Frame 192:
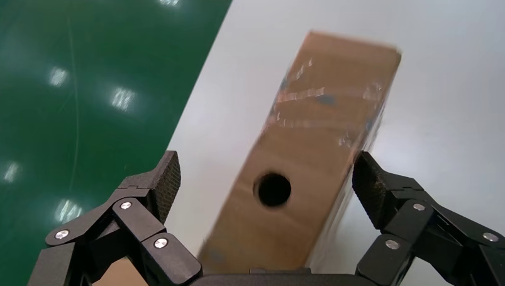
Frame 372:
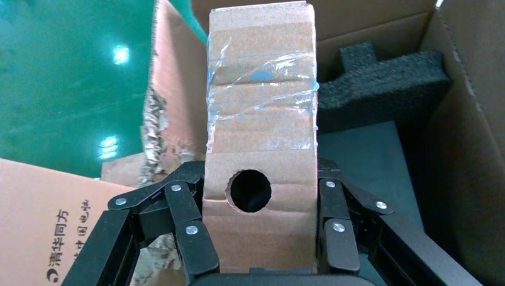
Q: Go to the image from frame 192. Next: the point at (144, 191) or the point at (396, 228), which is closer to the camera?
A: It's the point at (396, 228).
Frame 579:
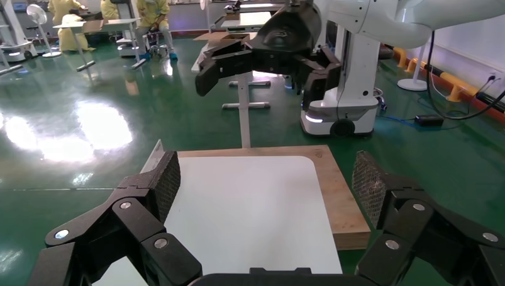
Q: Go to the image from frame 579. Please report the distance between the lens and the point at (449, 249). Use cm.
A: The point at (449, 249) sits about 9.8 cm away.
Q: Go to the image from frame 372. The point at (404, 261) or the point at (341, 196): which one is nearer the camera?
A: The point at (404, 261) is nearer.
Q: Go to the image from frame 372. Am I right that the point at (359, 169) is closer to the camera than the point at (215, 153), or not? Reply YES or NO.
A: NO
